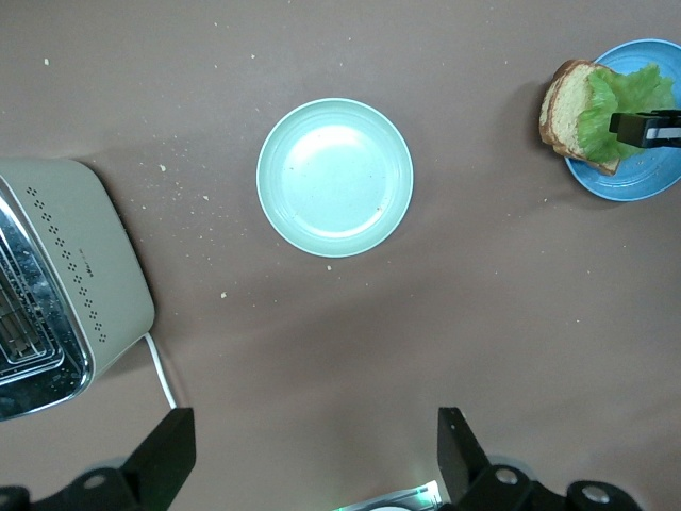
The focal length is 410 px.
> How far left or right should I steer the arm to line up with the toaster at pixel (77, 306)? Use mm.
Left: 250 millimeters
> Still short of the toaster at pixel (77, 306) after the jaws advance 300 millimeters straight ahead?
No
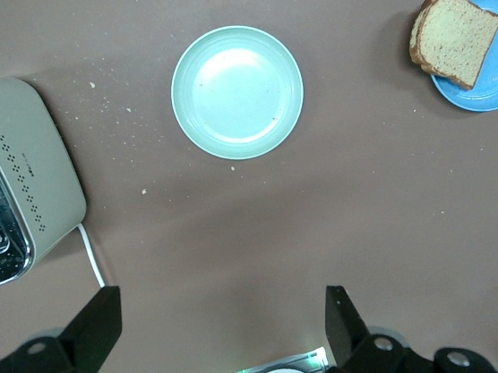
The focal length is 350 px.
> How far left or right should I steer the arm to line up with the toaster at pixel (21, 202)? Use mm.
Left: 251 millimeters
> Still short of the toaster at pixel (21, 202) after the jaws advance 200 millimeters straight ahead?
Yes
